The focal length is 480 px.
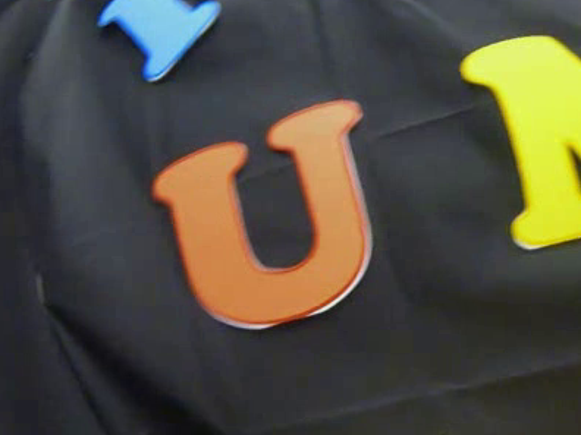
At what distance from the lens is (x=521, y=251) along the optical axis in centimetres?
49.0

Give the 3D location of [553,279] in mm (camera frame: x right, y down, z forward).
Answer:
(305, 75, 473)

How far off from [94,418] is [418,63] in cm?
69.6

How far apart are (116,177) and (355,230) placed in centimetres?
39.9

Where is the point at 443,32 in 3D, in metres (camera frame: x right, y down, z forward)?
(0.161, -0.271, 0.526)

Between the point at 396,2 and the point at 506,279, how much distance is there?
1.427 feet

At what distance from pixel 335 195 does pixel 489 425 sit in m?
0.39

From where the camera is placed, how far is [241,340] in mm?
629

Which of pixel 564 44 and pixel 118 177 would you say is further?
pixel 118 177

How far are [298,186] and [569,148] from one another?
0.33 meters

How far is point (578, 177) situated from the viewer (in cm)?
46.4

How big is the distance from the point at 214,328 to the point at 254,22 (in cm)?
48.6

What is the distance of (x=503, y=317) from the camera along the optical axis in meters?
0.50

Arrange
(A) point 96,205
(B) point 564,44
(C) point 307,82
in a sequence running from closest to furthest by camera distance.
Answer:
1. (B) point 564,44
2. (C) point 307,82
3. (A) point 96,205

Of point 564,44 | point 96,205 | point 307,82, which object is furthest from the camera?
point 96,205

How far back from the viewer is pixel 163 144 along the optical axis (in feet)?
2.19

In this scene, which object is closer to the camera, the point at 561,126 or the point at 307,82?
the point at 561,126

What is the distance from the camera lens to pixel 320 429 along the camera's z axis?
0.59 meters

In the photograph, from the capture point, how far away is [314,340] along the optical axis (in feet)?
1.93

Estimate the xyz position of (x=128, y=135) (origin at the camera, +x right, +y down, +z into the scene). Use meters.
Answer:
(-0.264, -0.153, 0.695)

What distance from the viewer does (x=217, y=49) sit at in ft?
2.10

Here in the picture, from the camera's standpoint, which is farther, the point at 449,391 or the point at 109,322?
the point at 109,322

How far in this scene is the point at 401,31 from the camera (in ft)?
1.79
